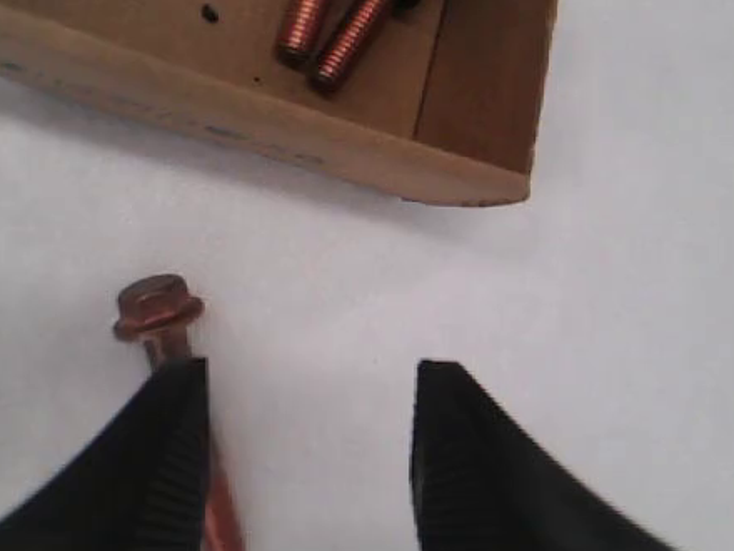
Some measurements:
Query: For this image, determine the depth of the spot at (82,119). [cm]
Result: Its depth is about 17.7 centimetres.
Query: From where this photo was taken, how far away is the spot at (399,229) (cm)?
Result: I'd estimate 22.0 centimetres.
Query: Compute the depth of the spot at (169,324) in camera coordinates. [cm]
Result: Its depth is about 17.1 centimetres.
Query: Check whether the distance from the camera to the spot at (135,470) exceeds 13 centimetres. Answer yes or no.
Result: no
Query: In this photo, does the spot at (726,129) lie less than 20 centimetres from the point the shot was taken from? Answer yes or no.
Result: no
